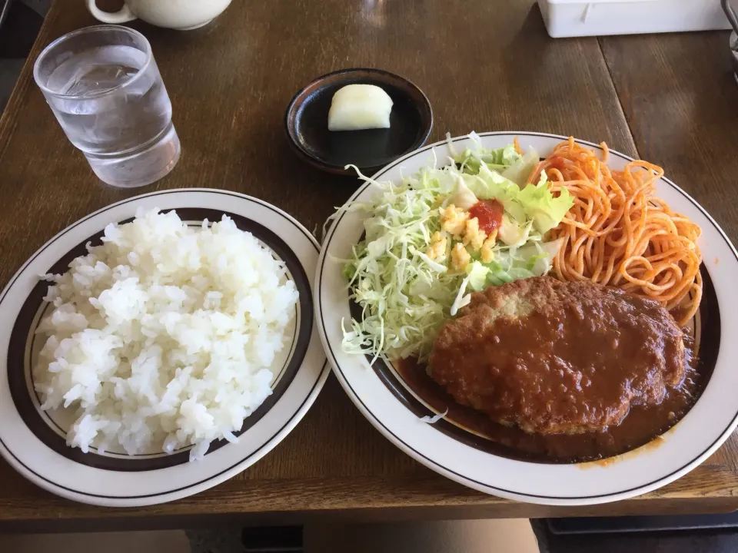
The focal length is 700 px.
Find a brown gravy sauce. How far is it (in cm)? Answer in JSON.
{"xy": [560, 444], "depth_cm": 35.0}
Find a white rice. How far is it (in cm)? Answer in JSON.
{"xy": [163, 334], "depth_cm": 35.7}
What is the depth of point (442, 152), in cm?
45.2
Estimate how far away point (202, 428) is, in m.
0.33
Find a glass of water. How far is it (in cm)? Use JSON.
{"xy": [111, 102], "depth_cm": 42.3}
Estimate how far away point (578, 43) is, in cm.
55.8
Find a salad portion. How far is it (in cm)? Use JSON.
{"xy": [447, 246], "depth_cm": 41.1}
